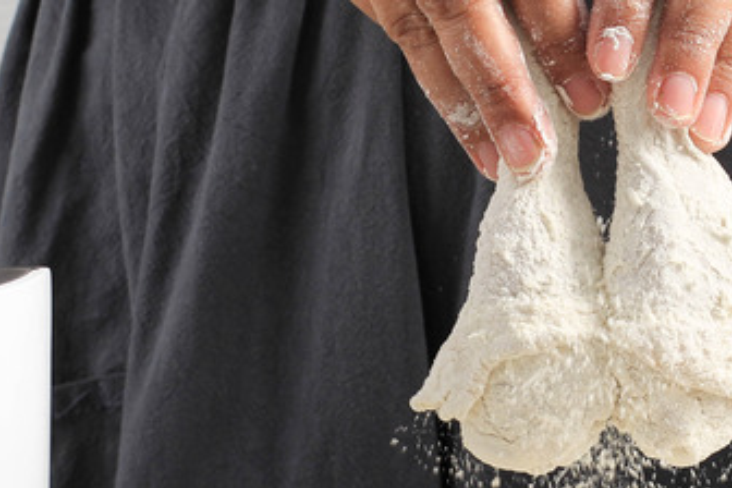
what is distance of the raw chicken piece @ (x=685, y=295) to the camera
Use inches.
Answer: 41.4 inches
